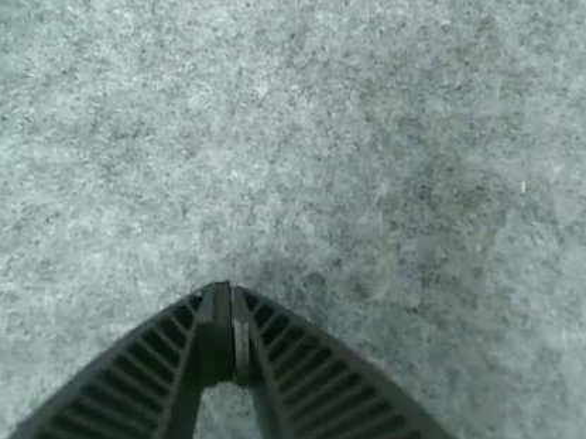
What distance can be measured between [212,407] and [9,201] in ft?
0.228

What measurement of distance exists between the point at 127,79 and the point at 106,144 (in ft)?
0.061

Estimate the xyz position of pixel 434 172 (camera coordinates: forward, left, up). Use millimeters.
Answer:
(171, -38, 12)

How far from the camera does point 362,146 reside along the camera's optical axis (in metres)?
0.169

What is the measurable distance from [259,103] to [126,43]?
0.039 metres

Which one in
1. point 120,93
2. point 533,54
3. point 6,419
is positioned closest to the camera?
point 6,419

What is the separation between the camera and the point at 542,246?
17.1 centimetres

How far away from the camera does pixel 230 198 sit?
16.1 cm

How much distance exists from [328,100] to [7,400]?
107mm

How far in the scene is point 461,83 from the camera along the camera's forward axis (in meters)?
0.178

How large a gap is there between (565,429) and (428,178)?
0.070 meters

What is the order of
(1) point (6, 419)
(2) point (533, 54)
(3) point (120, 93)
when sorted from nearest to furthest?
(1) point (6, 419) → (3) point (120, 93) → (2) point (533, 54)

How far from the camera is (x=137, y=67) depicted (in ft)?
0.542

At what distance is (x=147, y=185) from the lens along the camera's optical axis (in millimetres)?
159

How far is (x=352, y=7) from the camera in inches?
7.02

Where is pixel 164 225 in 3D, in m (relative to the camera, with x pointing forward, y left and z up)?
(0.157, 0.032, -0.001)

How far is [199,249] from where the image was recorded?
157mm

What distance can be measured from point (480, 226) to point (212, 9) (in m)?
0.093

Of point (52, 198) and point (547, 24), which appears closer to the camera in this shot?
point (52, 198)

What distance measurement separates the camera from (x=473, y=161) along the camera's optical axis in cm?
17.3

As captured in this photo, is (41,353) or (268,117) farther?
(268,117)

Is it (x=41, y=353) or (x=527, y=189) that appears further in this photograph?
(x=527, y=189)

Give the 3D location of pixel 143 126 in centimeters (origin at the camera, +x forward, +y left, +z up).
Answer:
(16.2, 3.9, 2.4)
